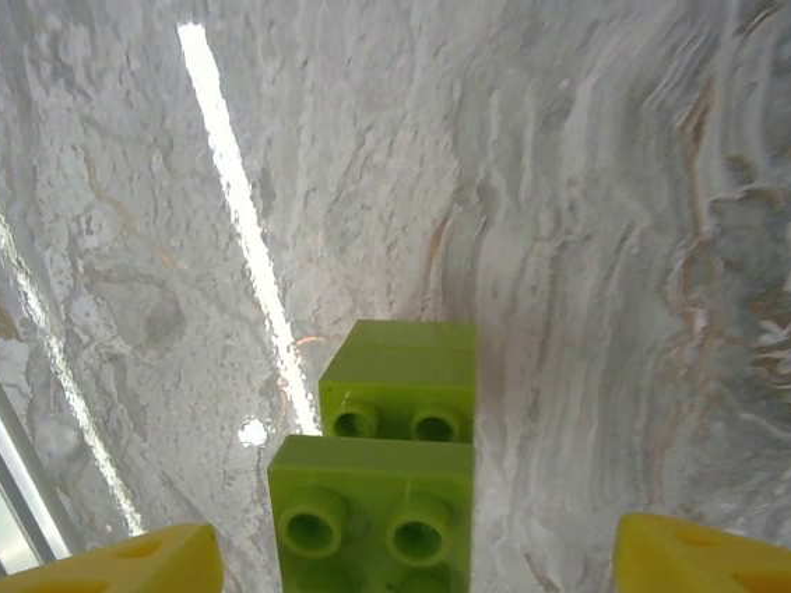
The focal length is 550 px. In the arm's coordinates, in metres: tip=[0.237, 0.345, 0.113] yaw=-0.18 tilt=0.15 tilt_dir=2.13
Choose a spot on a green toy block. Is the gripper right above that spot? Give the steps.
Green toy block: pixel (376, 532)
Going straight down, the gripper lands at: (416, 543)
Error right in the image ≈ -0.006 m
Error up in the image ≈ 0.009 m
Image right, in the arm's axes = (cos(yaw), sin(yaw)) = (cos(-0.18), sin(-0.18)) = (0.984, -0.179)
Image up, in the arm's axes = (-sin(yaw), cos(yaw)) = (0.179, 0.984)
Move = error right × image right + error up × image up = -0.006 × (0.984, -0.179) + 0.009 × (0.179, 0.984) = (-0.004, 0.010) m
New position = tip + move = (0.237, 0.345) + (-0.004, 0.010) = (0.233, 0.355) m
Distance to move = √((-0.004)² + 0.010²) = 0.011 m
Lined up (within 0.02 m)? 0.011 < 0.02, so yes
